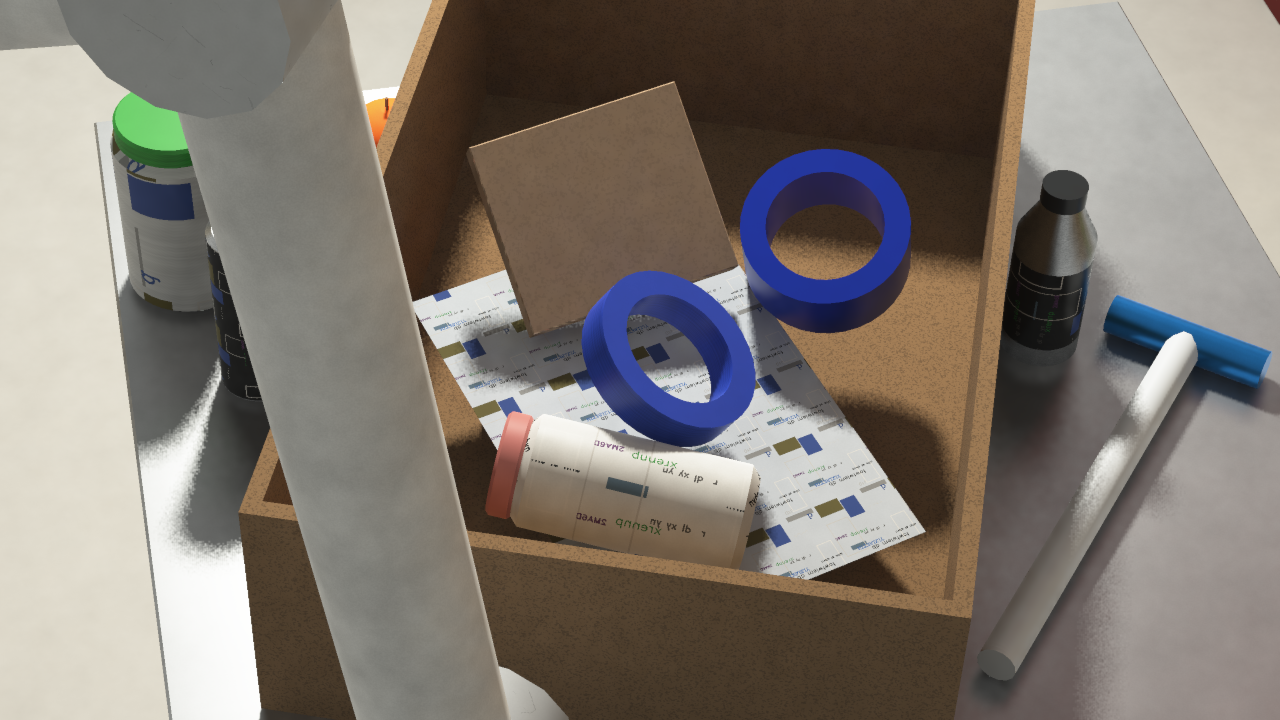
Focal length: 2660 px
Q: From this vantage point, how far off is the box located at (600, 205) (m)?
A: 1.69
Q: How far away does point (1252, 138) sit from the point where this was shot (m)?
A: 3.44
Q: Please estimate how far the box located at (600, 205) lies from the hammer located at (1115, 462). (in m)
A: 0.37
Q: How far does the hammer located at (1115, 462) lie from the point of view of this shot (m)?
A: 1.70
